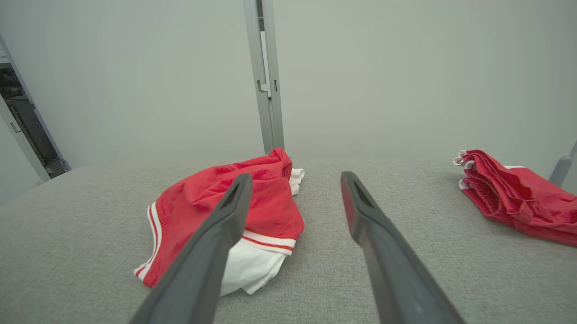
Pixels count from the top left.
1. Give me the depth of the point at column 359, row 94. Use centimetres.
Around 69.4 centimetres
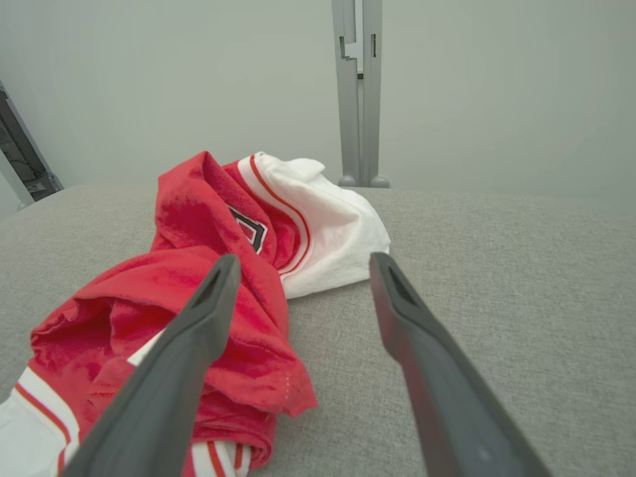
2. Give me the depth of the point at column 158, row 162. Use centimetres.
Around 84.4 centimetres
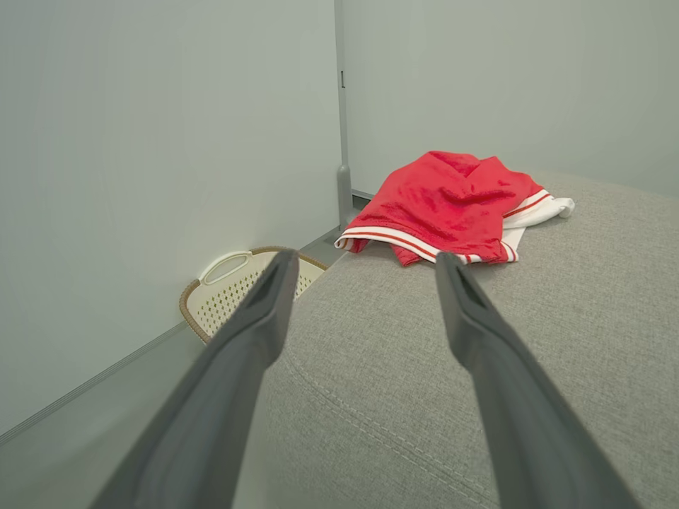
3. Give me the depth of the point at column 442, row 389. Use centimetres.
Around 23.6 centimetres
